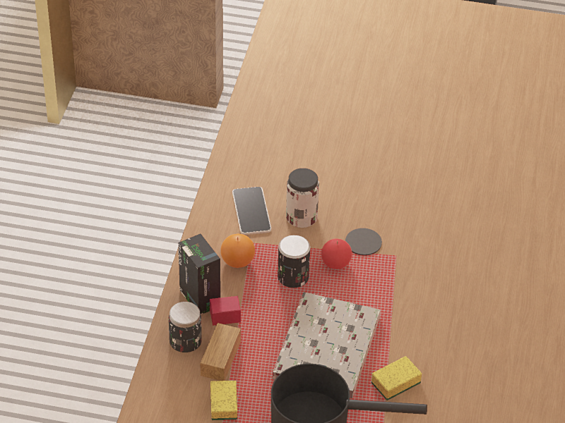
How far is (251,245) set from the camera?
12.865 ft

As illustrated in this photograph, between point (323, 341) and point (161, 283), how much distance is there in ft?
4.758

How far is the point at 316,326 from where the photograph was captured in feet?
12.450

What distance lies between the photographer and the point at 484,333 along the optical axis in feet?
12.551

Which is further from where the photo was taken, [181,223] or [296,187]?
[181,223]

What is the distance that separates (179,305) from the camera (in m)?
3.732

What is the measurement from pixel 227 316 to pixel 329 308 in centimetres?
23.5

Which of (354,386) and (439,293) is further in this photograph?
(439,293)

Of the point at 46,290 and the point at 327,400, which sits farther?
the point at 46,290

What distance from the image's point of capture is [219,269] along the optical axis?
3.775 metres

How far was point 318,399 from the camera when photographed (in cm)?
367.5

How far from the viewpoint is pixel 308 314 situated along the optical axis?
12.528 ft

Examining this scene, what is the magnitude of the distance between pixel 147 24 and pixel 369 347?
205.7 cm

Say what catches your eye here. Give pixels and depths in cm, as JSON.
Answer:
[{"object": "can", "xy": [293, 261], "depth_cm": 384.4}, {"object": "jar", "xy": [302, 197], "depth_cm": 397.3}]

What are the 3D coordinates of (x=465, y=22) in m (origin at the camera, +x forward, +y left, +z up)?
(4.630, -0.509, 0.525)

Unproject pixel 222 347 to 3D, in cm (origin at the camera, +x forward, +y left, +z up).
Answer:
(372.1, 13.3, -30.4)

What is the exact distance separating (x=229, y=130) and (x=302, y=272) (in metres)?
0.577

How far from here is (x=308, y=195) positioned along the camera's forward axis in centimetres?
397.1
